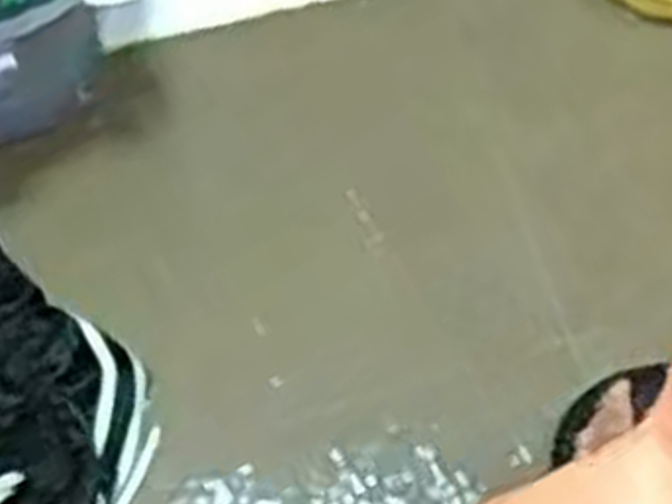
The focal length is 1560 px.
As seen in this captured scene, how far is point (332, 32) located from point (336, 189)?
14.2cm

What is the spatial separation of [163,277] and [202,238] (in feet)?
0.149

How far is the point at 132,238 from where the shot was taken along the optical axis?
48.12 inches

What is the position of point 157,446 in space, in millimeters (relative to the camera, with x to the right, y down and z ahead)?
(-132, 143, 1152)

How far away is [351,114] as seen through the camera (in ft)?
4.213

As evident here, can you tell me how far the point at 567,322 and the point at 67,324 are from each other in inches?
15.08

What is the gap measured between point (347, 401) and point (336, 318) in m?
0.068

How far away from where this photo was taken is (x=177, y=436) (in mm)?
1176

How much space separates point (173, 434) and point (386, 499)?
16.7cm

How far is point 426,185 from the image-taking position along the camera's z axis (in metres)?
1.268

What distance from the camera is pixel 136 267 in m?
1.214

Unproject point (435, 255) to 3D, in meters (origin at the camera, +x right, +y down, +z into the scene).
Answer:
(0.079, 0.003, 1.246)

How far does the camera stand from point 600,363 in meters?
1.193

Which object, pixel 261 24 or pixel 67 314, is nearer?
pixel 67 314

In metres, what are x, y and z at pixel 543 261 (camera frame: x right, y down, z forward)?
(0.163, 0.007, 1.235)

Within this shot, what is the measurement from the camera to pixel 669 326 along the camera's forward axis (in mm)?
1199

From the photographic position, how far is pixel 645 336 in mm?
1195

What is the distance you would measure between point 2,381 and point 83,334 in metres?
0.071

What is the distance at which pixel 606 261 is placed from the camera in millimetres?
1227
